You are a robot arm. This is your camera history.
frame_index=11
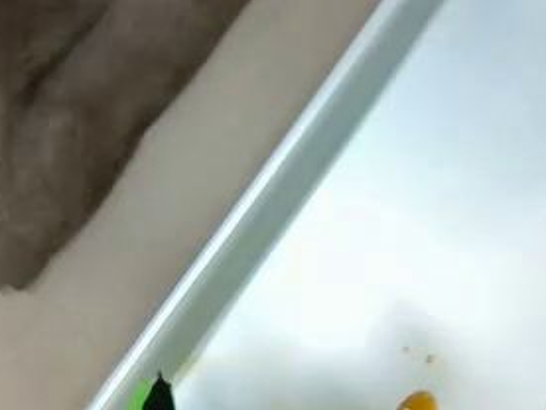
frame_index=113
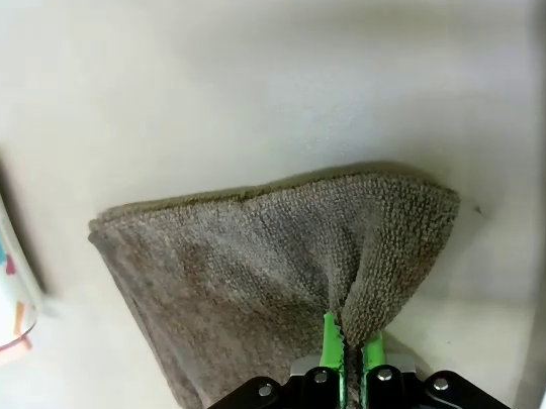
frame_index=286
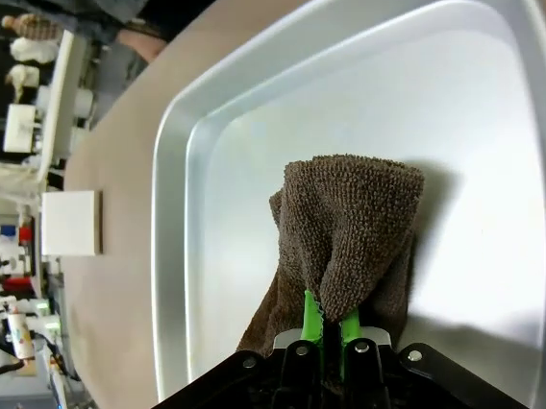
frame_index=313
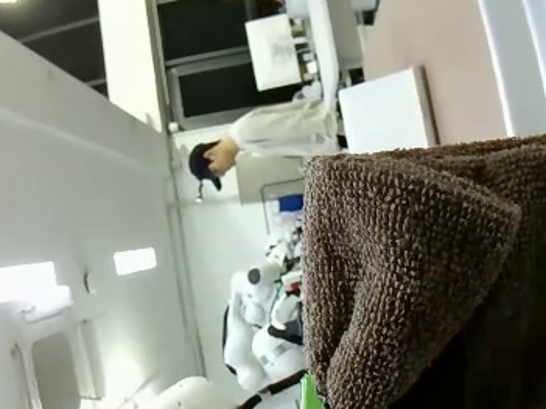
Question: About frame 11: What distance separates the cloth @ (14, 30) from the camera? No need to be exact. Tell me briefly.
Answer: About 24 cm.

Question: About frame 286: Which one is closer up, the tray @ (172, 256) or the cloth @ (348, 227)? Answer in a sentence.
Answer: The cloth sits closer.

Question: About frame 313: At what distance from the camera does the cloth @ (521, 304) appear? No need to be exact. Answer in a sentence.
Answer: I'd say 11 cm.

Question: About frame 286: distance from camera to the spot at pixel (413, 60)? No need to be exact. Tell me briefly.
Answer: About 14 cm from the camera.

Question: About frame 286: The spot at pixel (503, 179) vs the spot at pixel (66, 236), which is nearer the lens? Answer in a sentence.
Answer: I'd say the spot at pixel (503, 179).

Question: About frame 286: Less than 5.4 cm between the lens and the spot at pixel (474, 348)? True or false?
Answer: False.

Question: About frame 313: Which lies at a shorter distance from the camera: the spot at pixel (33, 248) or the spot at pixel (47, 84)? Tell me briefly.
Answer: the spot at pixel (33, 248)

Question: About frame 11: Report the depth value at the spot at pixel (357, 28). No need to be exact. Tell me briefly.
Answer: About 26 cm.

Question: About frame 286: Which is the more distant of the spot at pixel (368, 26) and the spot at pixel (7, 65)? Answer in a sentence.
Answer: The spot at pixel (7, 65) sits farther back.

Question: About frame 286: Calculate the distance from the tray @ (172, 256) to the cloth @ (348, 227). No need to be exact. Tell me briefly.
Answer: Estimated: 21 cm.

